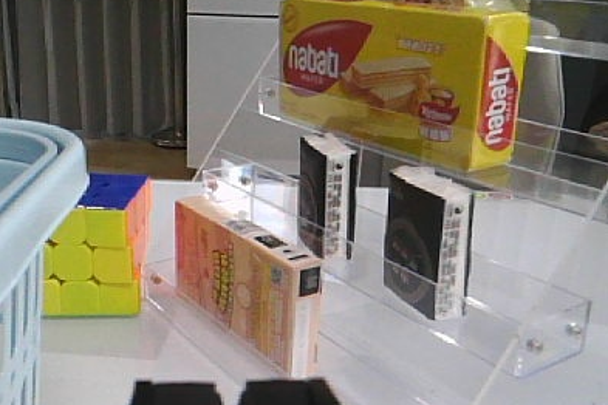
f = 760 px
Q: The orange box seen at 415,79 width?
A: 9.0 cm
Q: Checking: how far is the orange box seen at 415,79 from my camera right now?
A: 47.4 cm
